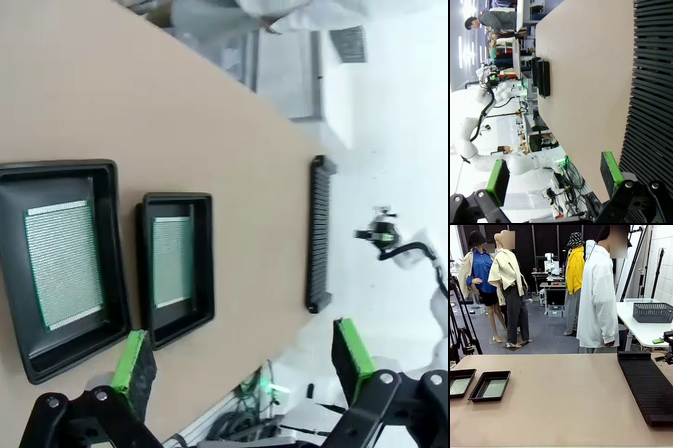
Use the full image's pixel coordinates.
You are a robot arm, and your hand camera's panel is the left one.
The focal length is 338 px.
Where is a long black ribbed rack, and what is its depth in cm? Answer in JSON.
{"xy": [318, 234], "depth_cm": 103.5}
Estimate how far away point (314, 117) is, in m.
1.465
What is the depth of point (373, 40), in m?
2.075
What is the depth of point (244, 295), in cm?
64.5
